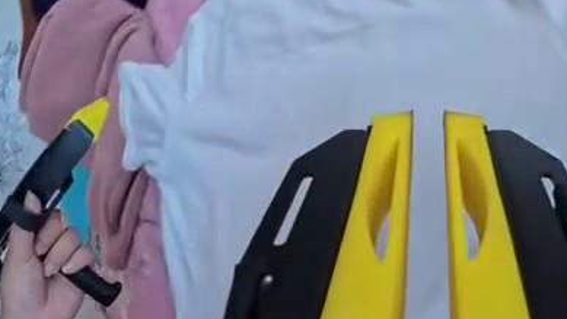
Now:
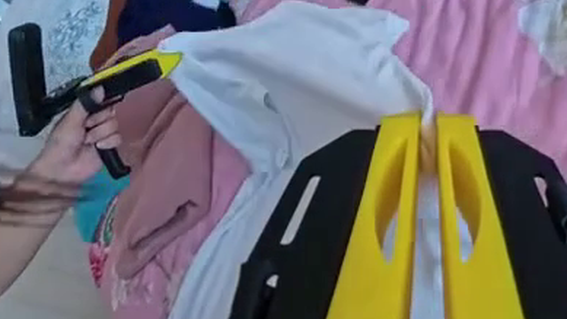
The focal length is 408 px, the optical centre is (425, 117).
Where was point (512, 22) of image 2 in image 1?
out of view
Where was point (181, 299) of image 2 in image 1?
[174, 228]
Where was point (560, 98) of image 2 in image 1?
out of view
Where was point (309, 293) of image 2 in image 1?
on the gripper
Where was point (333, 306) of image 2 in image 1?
on the gripper
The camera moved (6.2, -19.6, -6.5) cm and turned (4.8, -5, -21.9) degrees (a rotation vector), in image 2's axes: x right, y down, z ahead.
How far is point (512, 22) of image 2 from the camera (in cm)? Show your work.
In image 1: out of view, so can't triangulate
Depth by eye ≈ 35.4 cm
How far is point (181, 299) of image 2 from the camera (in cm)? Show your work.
In image 1: (174, 228)
Lens distortion: too large to triangulate
Depth by eye ≈ 46.2 cm
